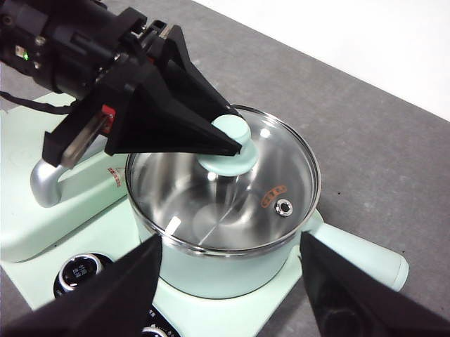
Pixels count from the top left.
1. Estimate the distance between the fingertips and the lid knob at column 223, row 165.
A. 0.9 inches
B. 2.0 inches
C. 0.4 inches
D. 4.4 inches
D.
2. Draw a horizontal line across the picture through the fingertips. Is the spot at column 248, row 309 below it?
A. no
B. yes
B.
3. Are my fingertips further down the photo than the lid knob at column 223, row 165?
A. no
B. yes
B.
